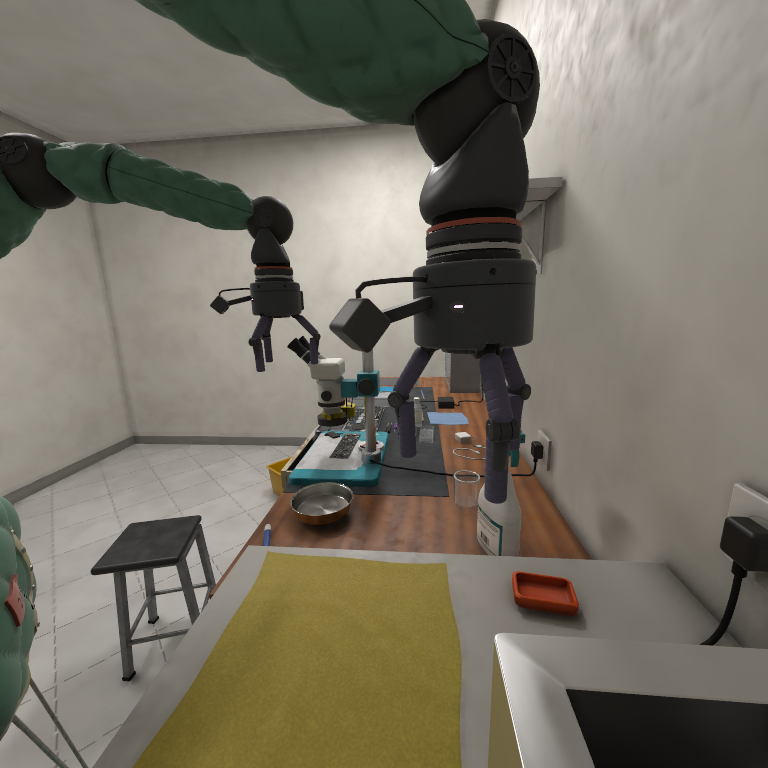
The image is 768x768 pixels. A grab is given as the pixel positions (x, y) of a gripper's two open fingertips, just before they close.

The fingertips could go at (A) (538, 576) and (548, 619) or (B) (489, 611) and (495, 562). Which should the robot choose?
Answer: A

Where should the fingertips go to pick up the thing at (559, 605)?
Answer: [[541, 571], [546, 626]]

